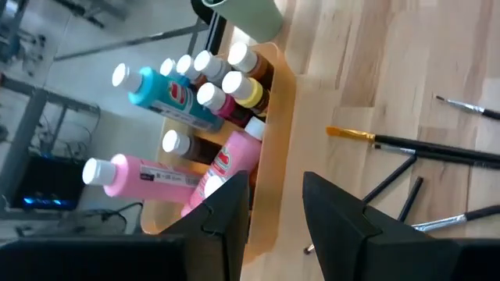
Query: Relative to the gripper, how far over to the left or right is the paintbrush at column 485, row 112 in m?
Result: Right by 0.195 meters
Query: In the wrist-mounted camera's picture, how far above or below the tool's aim does the paintbrush at column 485, row 112 appear in m?
Result: Up by 0.006 meters
Query: tcp to the paintbrush at column 485, row 112 along the approach axis, how far
Give it in m.
Result: 0.120 meters
